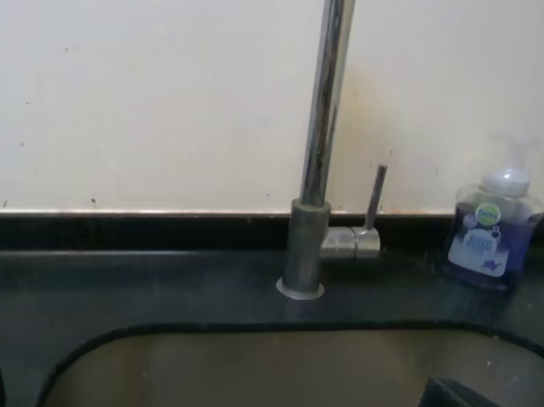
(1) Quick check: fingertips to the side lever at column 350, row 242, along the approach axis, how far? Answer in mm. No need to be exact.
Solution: 299
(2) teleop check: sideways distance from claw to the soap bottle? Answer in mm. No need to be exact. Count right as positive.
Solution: +283
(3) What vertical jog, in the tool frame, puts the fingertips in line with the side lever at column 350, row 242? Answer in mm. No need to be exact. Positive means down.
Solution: +128
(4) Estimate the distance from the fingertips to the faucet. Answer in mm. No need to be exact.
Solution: 325
